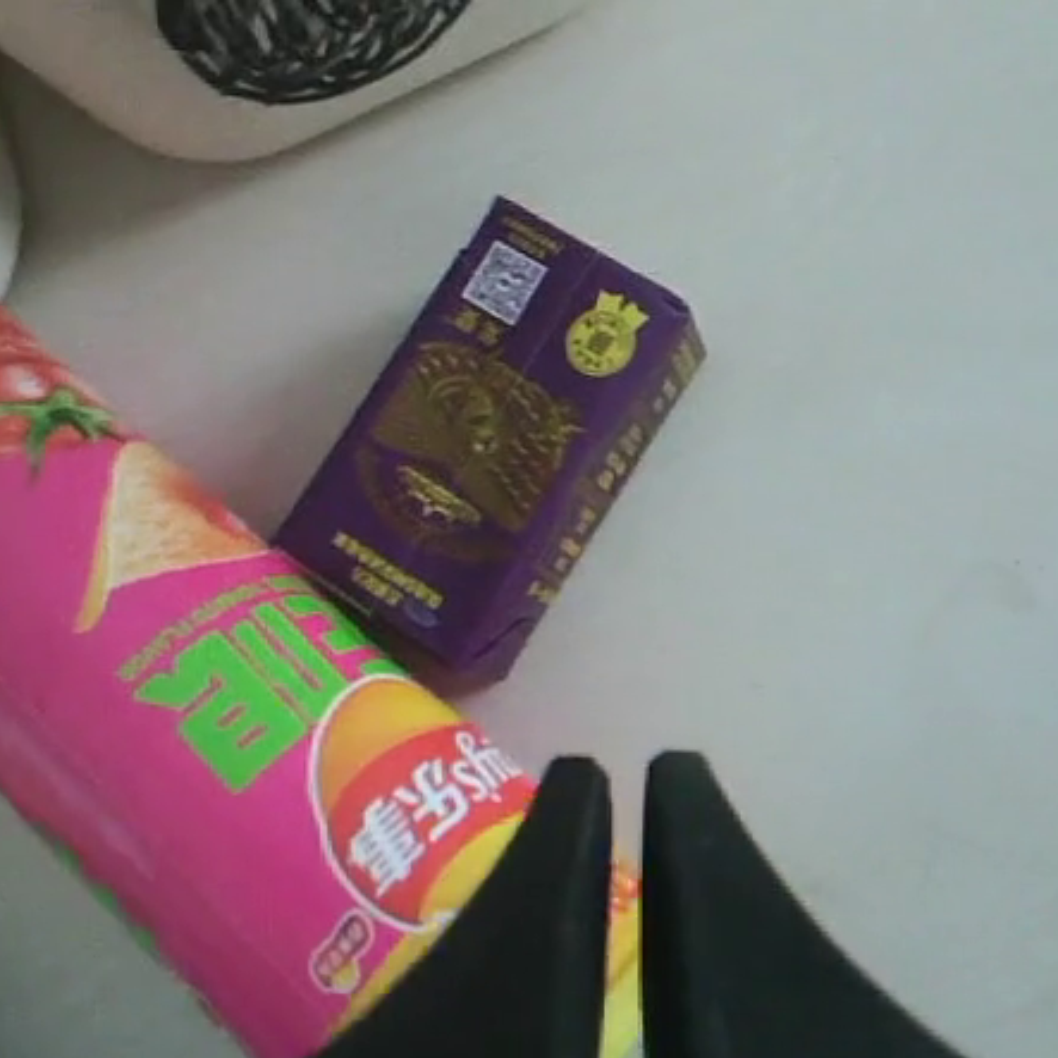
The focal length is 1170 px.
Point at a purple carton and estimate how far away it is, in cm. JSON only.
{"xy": [497, 431], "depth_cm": 23.2}
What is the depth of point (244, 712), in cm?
19.8
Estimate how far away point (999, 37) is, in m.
0.266
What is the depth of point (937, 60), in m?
0.268
